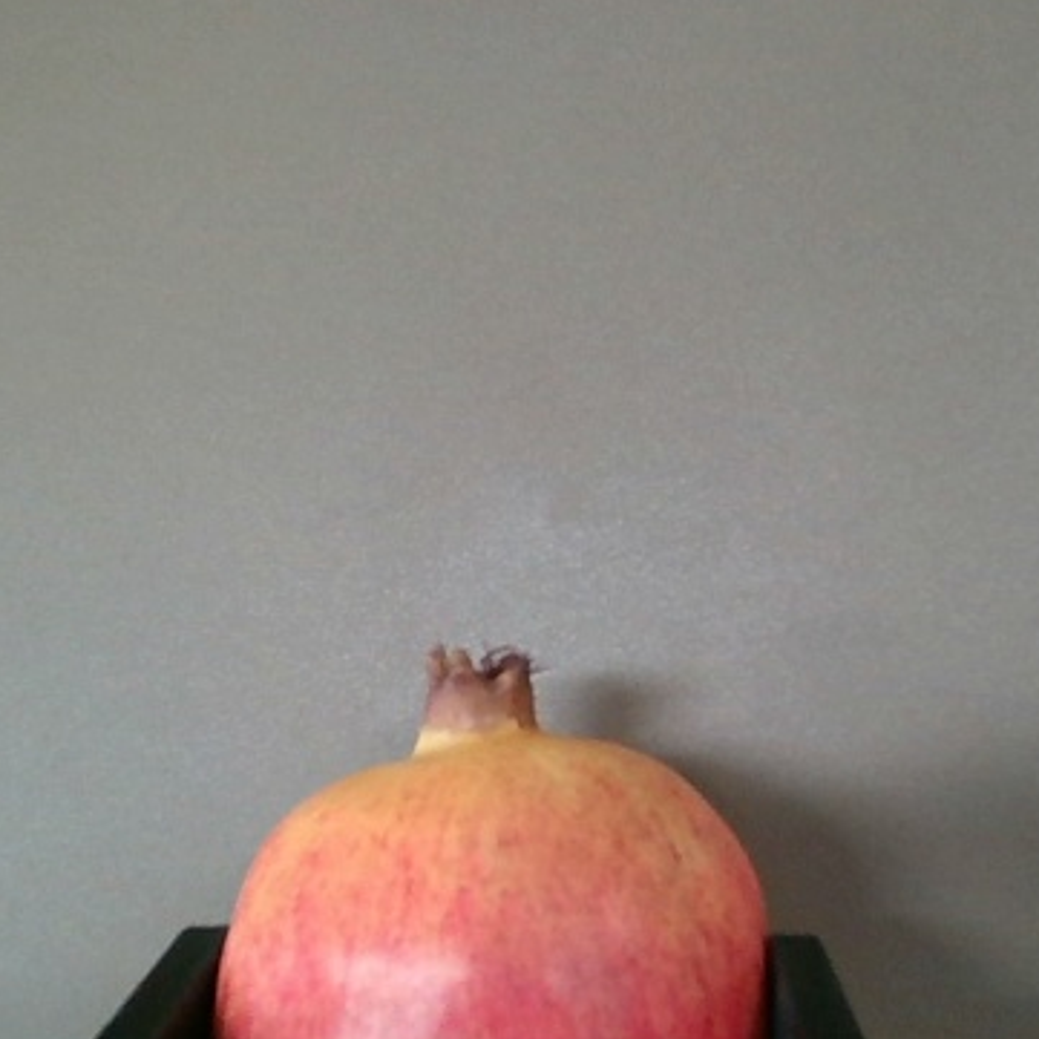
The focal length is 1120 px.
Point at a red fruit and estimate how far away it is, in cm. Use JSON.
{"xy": [496, 1034], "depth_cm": 12.1}
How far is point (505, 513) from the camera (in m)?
0.20
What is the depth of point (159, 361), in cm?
22.9
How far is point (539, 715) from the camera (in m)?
0.20
